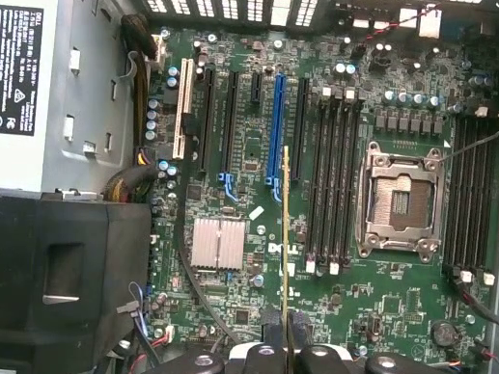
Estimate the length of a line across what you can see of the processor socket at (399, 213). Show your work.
Physical size ≈ 8.3 cm
Edges: (397, 249), (403, 155)
Size in the image = √((403 − 397)² + (249 − 155)²) = 94 px
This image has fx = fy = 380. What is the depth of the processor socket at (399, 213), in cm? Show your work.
Depth = focal length × physical size ÷ size in the image = 380 × 8.3 ÷ 94 = 33.6 cm
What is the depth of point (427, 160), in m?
0.335
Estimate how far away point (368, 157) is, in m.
0.338
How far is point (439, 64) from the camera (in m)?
0.340
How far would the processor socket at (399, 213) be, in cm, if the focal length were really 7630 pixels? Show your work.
Depth = focal length × physical size ÷ size in the image = 7630 × 8.3 ÷ 94 = 673.7 cm
